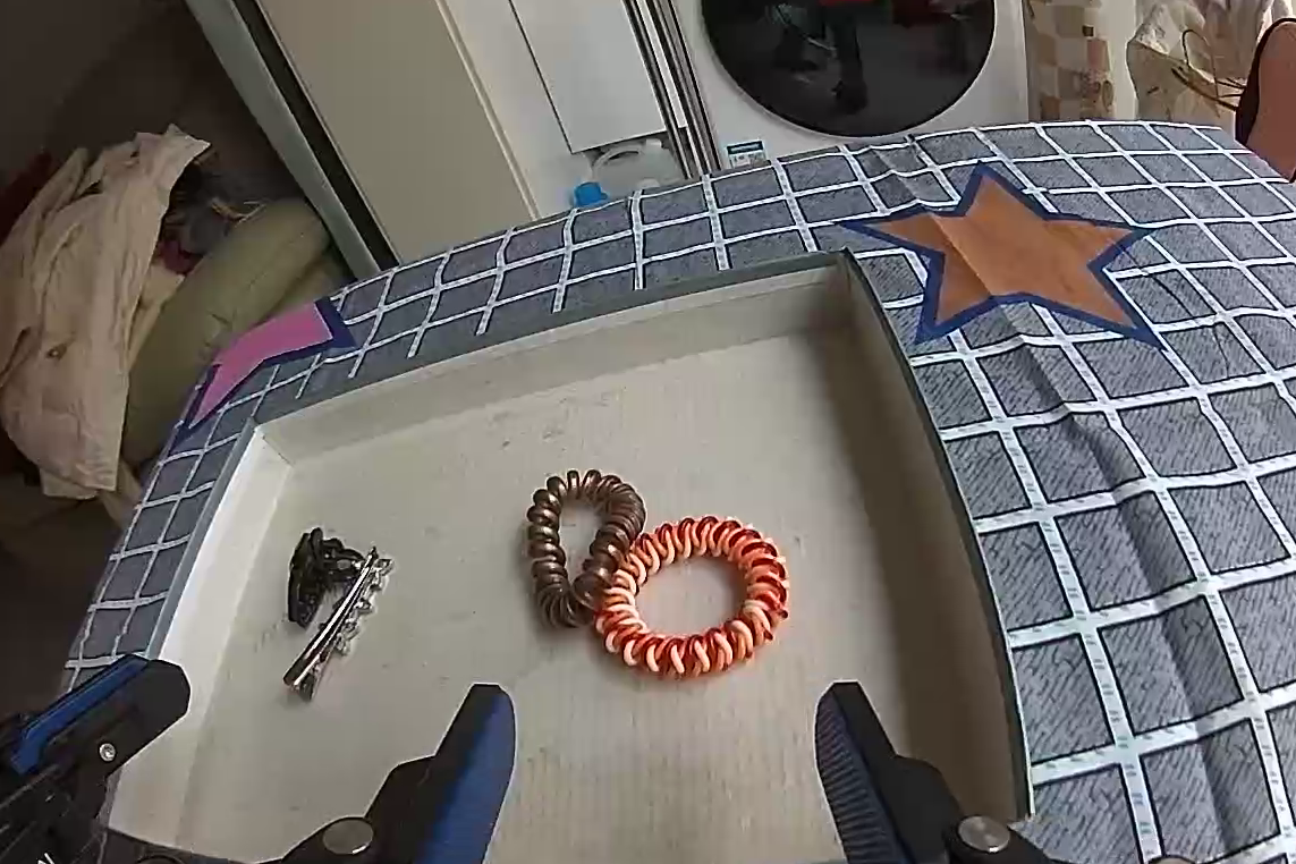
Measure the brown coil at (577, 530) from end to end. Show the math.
Actual size ≈ 4.9 cm
Endpoints: (536, 604), (609, 474)
Size in the image = √((609 - 536)² + (604 - 474)²) = 149 px
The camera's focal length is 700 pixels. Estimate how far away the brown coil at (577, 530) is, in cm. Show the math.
Depth = focal length · actual size / size in the image = 700 · 4.9 / 149 = 23.0 cm
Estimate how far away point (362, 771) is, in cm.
20.5
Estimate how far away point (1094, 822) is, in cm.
13.9
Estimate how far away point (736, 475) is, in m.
0.24
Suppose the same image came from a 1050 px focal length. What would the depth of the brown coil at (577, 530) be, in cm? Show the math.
Depth = focal length · actual size / size in the image = 1050 · 4.9 / 149 = 34.5 cm
